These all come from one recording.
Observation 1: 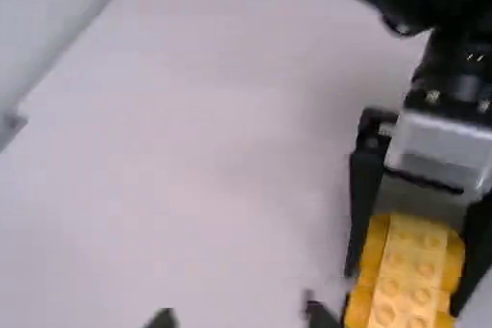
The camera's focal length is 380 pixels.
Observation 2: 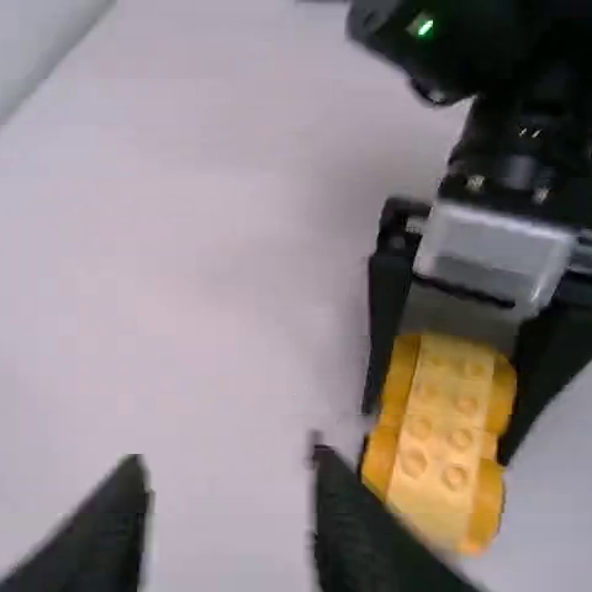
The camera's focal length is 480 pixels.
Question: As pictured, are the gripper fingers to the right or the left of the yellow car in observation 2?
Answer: Left

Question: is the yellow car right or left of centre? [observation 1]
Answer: Right

